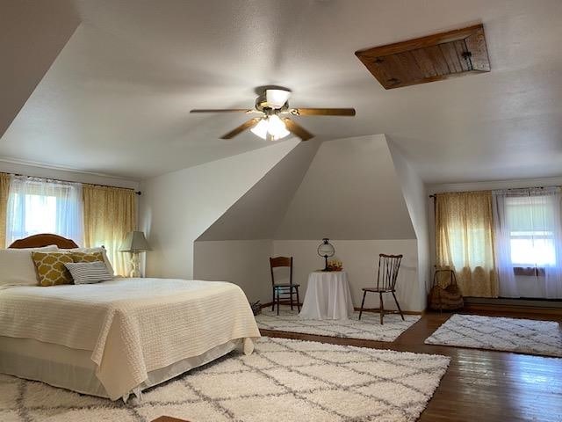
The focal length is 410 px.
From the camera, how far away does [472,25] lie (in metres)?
2.27

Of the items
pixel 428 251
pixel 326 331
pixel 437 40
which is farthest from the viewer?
pixel 428 251

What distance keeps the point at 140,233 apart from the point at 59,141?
1929mm

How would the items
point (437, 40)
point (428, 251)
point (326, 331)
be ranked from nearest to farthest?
point (437, 40) < point (326, 331) < point (428, 251)

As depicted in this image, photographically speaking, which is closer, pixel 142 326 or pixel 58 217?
pixel 142 326

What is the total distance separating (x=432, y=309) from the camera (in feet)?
21.6

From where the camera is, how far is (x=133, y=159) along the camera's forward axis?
5.01m

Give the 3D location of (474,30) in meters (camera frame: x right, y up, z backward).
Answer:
(1.08, 1.01, -2.30)

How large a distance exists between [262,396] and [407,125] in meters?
3.02

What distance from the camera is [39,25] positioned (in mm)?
2018

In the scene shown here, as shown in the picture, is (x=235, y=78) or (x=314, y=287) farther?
(x=314, y=287)

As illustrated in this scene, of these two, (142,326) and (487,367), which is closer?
(142,326)

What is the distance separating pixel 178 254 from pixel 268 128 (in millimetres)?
2959

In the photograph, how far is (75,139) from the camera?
13.5ft

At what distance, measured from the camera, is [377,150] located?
16.8 feet

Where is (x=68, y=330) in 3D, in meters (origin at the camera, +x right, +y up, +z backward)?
(-1.58, -0.88, -3.06)

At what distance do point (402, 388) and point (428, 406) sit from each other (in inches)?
12.5

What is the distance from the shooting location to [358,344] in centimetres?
442

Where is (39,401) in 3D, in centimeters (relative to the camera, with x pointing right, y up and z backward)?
(-170, -134, -291)

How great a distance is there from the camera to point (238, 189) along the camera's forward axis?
17.5 feet

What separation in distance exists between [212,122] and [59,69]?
4.96 ft

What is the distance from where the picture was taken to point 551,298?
6633 mm

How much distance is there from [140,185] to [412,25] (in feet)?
16.2
